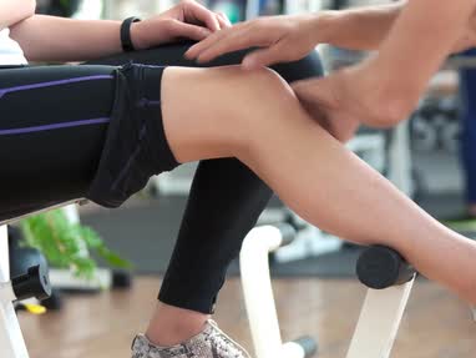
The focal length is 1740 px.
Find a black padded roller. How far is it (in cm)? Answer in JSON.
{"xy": [383, 268], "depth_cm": 239.3}
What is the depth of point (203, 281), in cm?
263.8
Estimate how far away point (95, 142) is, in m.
2.315
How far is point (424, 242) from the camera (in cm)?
240.7
